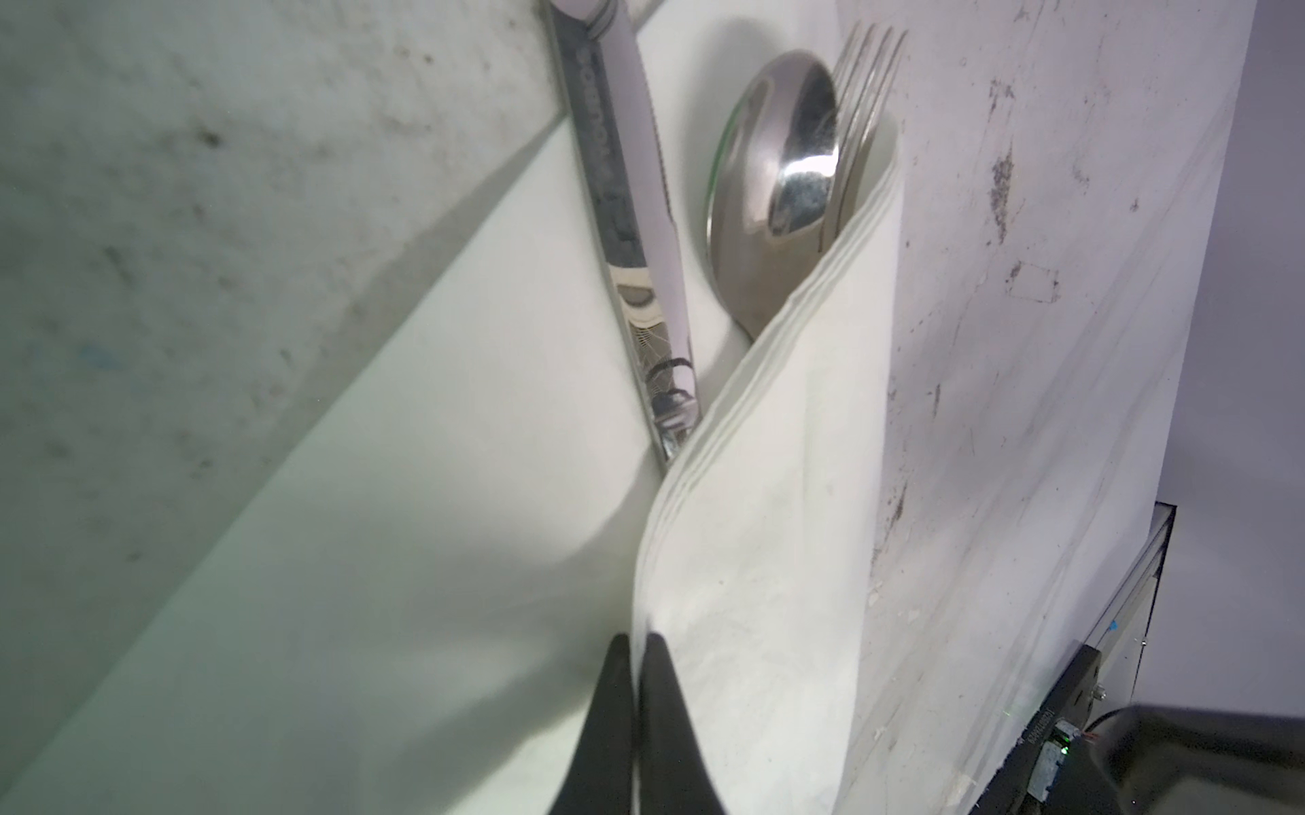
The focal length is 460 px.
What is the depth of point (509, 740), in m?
0.09
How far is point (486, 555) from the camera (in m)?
0.08
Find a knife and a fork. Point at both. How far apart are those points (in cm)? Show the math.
Knife: at (605, 83), depth ≈ 7.4 cm
Fork: at (863, 77), depth ≈ 10.8 cm
Gap across the image ≈ 6.3 cm
Depth gap = 10.8 - 7.4 = 3.4 cm
Total distance = sqrt(gap across the image^2 + depth gap^2) = sqrt(6.3^2 + 3.4^2) = 7.2 cm
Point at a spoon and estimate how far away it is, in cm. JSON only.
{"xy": [777, 157], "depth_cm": 8.6}
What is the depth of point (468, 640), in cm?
8.2
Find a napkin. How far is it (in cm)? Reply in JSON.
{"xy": [364, 666], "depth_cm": 7.4}
